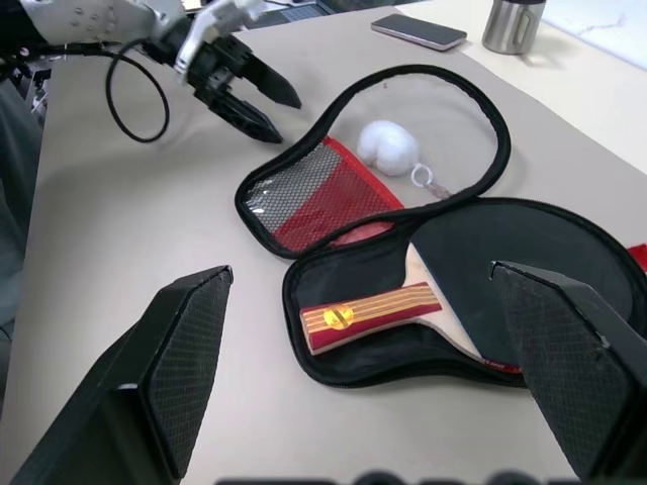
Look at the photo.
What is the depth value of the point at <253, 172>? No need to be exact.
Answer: I'd say 0.37 metres.
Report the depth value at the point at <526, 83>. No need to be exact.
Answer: Somewhere near 0.53 metres.
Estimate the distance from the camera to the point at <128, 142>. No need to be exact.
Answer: The camera is 0.44 metres from the point at <128, 142>.
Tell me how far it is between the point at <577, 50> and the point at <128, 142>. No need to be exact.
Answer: Somewhere around 0.66 metres.
